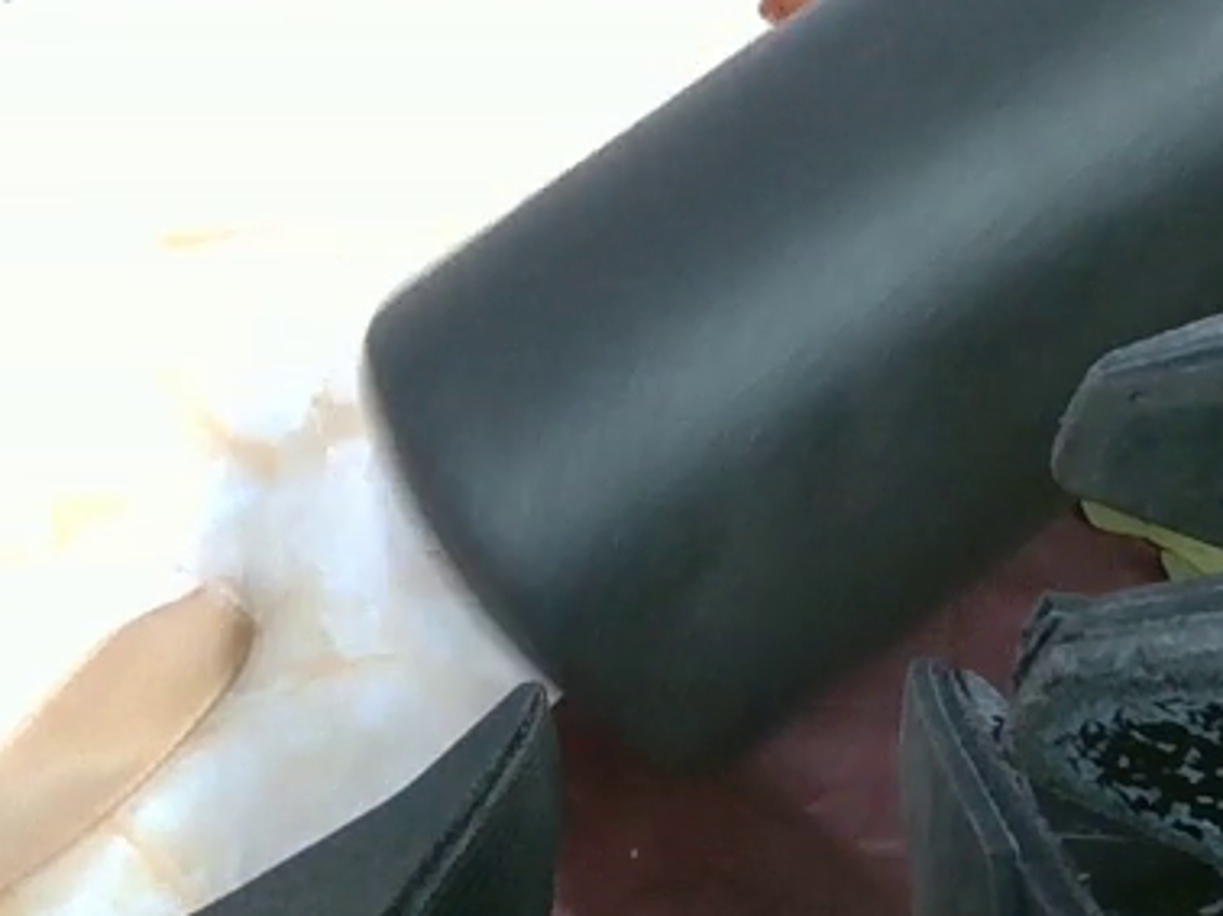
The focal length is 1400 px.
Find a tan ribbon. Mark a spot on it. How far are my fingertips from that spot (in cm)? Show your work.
Where the fingertips would meet: at (748, 706), depth ≈ 14.9 cm
Tan ribbon: at (121, 716), depth ≈ 25.9 cm
Forward = object depth - fingertip depth = 25.9 - 14.9 = 11.0 cm
Right of the fingertips ≈ -11.7 cm
Down from the fingertips ≈ 1.7 cm
Total distance = √(forward² + right² + down²) = √(11.0² + (-11.7)² + 1.7²) = 16.1 cm
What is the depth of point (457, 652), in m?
0.276
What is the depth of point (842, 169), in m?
0.207
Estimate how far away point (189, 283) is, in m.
0.308
